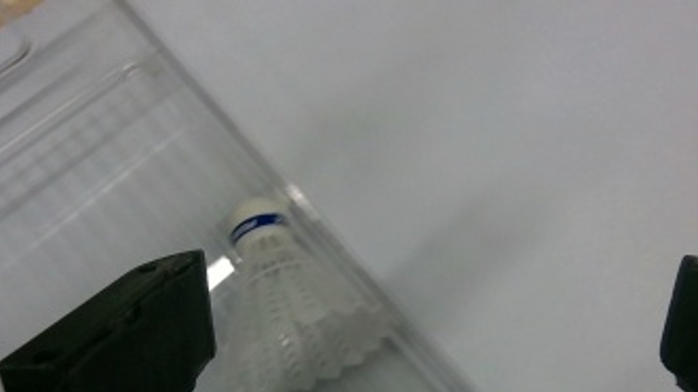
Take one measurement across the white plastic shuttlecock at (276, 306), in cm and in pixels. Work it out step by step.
True span ≈ 6.0 cm
Edges: (224, 356), (322, 264)
Span in the image = √((322 − 224)² + (356 − 264)²) = 134 px
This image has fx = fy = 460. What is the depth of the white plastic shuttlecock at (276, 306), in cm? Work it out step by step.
Depth = focal length × true span / span in the image = 460 × 6.0 / 134 = 20.6 cm
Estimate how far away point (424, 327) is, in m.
0.209
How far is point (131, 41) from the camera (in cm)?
23.2
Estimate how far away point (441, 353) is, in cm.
20.7
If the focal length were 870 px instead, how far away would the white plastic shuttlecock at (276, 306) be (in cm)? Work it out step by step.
Depth = focal length × true span / span in the image = 870 × 6.0 / 134 = 39.0 cm
